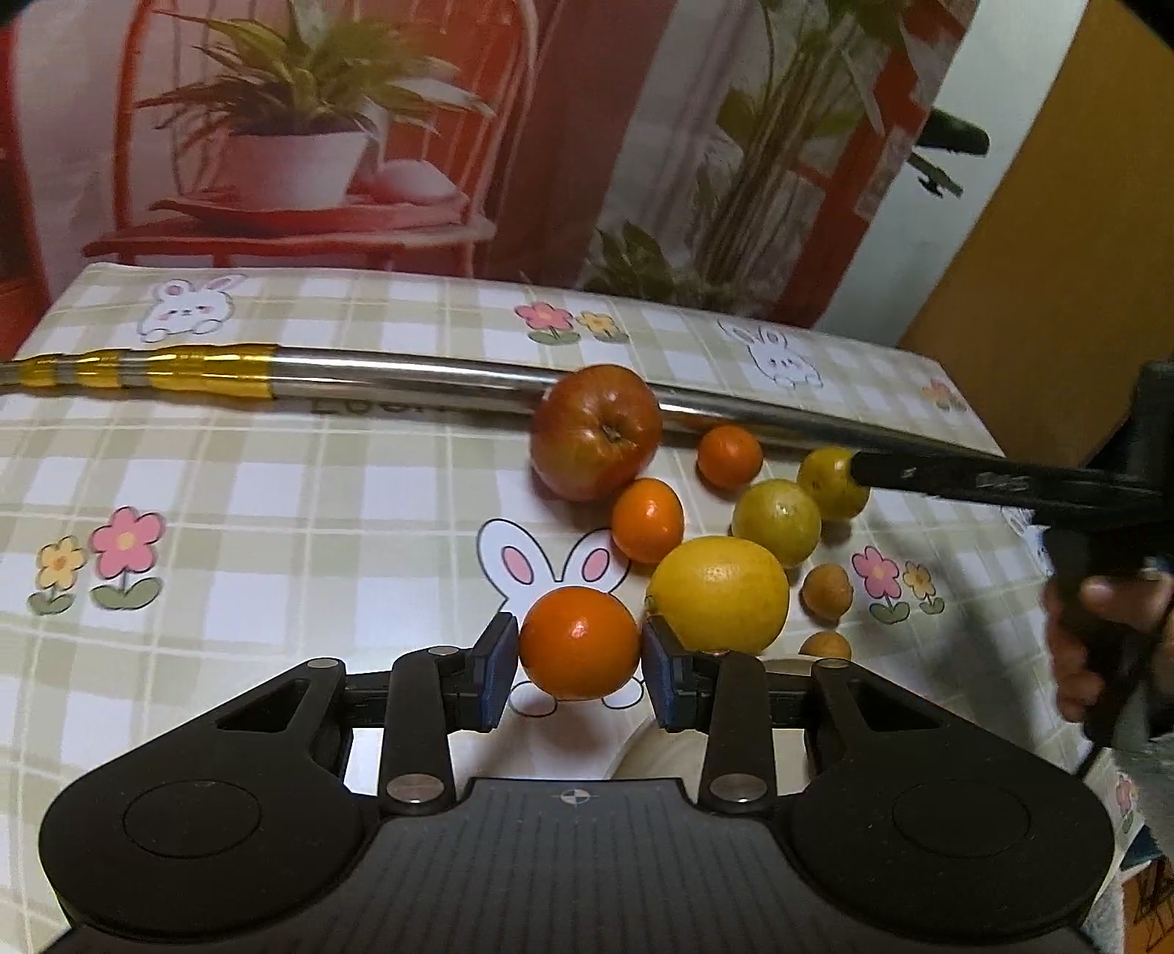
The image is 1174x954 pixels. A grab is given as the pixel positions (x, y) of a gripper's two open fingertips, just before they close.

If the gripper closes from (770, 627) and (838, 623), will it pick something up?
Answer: No

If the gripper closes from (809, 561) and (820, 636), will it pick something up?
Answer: Yes

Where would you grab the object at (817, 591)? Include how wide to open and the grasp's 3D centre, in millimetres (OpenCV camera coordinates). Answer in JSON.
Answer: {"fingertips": [[792, 564], [848, 634]], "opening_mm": 50, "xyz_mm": [131, 55, 269]}

